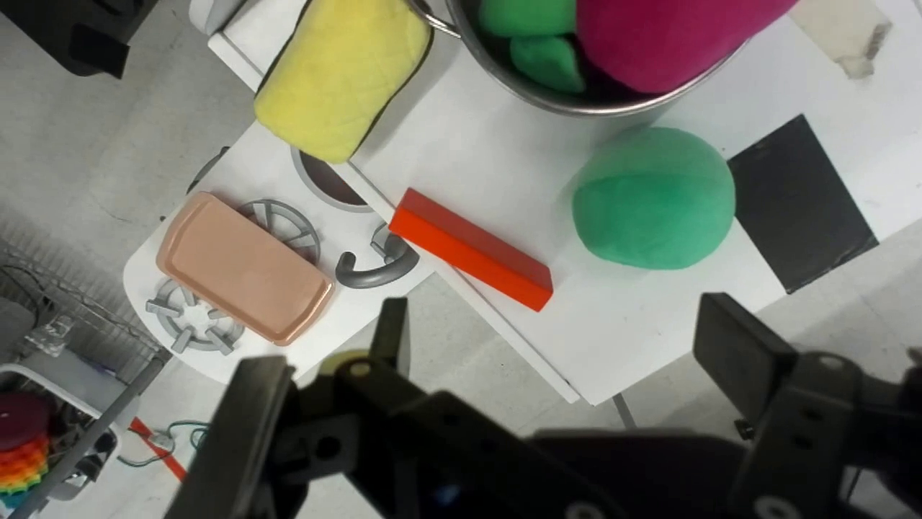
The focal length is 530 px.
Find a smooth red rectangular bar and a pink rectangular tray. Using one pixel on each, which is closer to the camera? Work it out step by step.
Smooth red rectangular bar: pixel (471, 249), depth: about 26.2 cm
Pink rectangular tray: pixel (248, 267), depth: about 71.9 cm
Comparison: 26.2 < 71.9
Closer: smooth red rectangular bar
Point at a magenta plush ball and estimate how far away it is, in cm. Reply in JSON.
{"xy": [669, 44], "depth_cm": 17.4}
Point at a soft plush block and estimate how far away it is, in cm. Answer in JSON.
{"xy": [346, 79], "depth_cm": 21.1}
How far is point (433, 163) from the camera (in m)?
0.28
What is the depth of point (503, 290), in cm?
27.0
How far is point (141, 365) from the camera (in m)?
1.32
